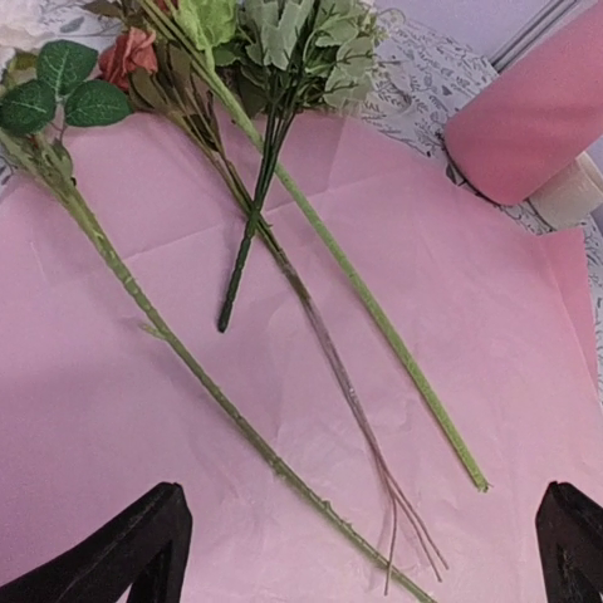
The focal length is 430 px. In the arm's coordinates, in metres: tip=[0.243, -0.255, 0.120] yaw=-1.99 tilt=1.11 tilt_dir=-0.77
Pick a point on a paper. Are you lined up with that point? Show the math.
Paper: pixel (86, 413)
Spot straight below the gripper: (228, 515)
Gap right in the picture ~ -0.071 m
Gap up in the picture ~ 0.033 m
Picture right, in the arm's axes = (cos(yaw), sin(yaw)) = (cos(-1.99), sin(-1.99)) = (-0.407, -0.913)
Picture up, in the arm's axes = (-sin(yaw), cos(yaw)) = (0.913, -0.407)
Move = gap right * picture right + gap up * picture up = -0.071 * (-0.407, -0.913) + 0.033 * (0.913, -0.407) = (0.059, 0.051) m
Target = tip + move = (0.243, -0.255) + (0.059, 0.051) = (0.302, -0.204) m
Length of the move = sqrt(0.059**2 + 0.051**2) = 0.078 m
Lined up (within 0.02 m)? 0.078 >= 0.02, so no
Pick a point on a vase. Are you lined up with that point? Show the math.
Vase: pixel (552, 103)
Spot straight below the gripper: (228, 515)
Gap right in the picture ~ 0.197 m
Gap up in the picture ~ 0.327 m
Picture right, in the arm's axes = (cos(yaw), sin(yaw)) = (cos(-1.99), sin(-1.99)) = (-0.407, -0.913)
Picture up, in the arm's axes = (-sin(yaw), cos(yaw)) = (0.913, -0.407)
Move = gap right * picture right + gap up * picture up = 0.197 * (-0.407, -0.913) + 0.327 * (0.913, -0.407) = (0.218, -0.313) m
Target = tip + move = (0.243, -0.255) + (0.218, -0.313) = (0.461, -0.568) m
Length of the move = sqrt(0.218**2 + (-0.313)**2) = 0.381 m
Lined up (within 0.02 m)? 0.381 >= 0.02, so no
